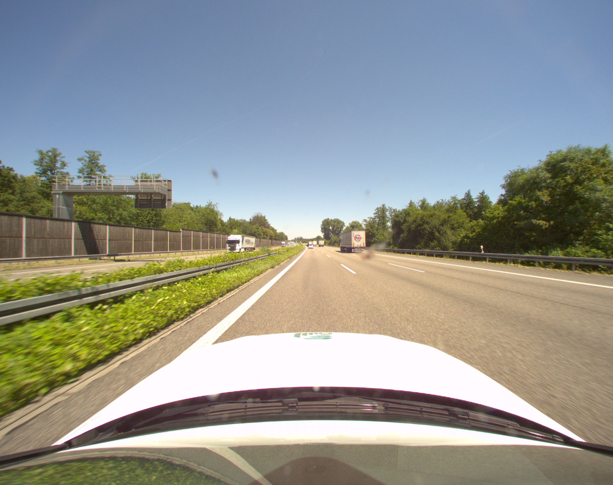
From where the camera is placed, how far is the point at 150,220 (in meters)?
38.9

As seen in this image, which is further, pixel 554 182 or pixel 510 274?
pixel 554 182

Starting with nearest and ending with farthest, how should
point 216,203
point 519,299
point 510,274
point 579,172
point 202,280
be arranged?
point 519,299
point 202,280
point 510,274
point 579,172
point 216,203

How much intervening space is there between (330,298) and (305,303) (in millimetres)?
881

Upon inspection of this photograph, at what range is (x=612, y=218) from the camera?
1433cm

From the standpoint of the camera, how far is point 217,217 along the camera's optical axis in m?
63.8

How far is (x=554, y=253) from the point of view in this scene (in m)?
14.9

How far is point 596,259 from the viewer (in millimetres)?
10895

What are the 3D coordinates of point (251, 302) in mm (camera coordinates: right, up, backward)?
(-1507, -1625, -6500)

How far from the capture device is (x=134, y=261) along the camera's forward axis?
93.0ft

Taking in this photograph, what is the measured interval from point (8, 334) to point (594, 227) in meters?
26.9

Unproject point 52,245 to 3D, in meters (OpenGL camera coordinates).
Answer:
(-23.91, -0.30, -22.59)

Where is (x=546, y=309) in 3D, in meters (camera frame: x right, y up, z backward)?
(5.36, -1.48, -5.21)

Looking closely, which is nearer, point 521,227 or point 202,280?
point 202,280

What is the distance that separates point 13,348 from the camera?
2.91 meters

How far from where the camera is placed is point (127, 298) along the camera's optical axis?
545 centimetres

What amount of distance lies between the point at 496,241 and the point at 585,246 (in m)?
5.46

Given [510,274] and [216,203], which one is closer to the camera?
[510,274]

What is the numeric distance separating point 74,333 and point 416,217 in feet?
125

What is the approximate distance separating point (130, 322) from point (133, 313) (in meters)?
0.69

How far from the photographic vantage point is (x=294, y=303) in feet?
20.5

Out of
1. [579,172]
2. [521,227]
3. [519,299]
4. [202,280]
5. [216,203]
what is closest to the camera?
[519,299]

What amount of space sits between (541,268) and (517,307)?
455 inches
